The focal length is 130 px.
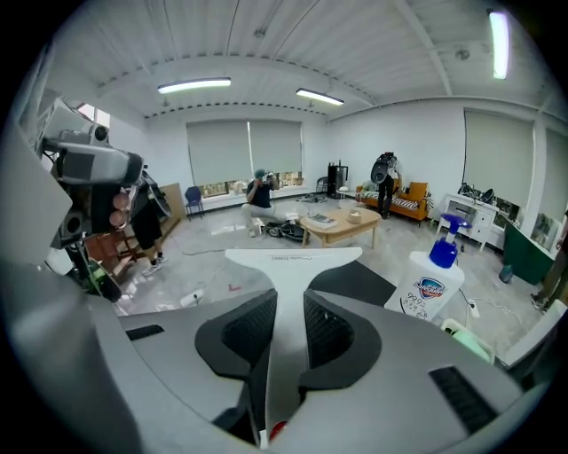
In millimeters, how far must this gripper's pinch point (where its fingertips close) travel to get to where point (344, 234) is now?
1203

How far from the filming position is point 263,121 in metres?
3.38

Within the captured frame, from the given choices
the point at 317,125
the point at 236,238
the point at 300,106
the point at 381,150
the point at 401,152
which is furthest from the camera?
the point at 317,125

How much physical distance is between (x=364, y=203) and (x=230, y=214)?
135.47 inches

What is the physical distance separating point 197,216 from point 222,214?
0.75m

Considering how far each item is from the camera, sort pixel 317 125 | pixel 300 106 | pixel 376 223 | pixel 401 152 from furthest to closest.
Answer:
pixel 317 125 → pixel 300 106 → pixel 401 152 → pixel 376 223

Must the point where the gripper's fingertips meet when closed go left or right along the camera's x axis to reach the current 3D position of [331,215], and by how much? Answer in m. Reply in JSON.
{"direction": "right", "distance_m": 0.484}

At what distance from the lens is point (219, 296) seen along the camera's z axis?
3.451 feet

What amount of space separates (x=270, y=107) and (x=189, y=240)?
13.560 feet

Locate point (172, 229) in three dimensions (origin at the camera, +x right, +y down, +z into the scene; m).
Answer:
(-2.656, 0.069, 2.491)

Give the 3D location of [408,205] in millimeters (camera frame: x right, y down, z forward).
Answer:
(2375, -416, 2121)

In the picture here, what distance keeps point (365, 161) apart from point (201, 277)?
4.52m

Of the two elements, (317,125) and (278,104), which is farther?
(317,125)

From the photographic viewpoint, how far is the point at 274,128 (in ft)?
11.76

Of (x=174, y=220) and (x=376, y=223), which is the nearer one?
(x=376, y=223)

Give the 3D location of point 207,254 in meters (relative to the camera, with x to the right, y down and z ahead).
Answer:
(-1.139, 0.389, 1.676)

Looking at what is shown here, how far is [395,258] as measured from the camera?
1360 millimetres

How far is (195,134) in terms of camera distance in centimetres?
276.7

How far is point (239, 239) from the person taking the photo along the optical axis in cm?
200.4

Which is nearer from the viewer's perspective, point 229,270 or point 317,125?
point 229,270

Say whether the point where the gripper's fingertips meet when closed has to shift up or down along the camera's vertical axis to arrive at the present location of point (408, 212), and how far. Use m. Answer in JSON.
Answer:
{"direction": "up", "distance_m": 0.330}

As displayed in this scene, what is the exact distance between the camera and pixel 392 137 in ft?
8.09

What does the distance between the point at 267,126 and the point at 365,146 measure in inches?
116.14

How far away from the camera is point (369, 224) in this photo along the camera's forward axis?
51.79 inches

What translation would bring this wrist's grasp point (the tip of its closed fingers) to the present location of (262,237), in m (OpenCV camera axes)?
(-0.412, 0.120, 1.958)

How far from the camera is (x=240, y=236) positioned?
6.941 ft

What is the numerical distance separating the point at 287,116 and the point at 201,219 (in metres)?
3.95
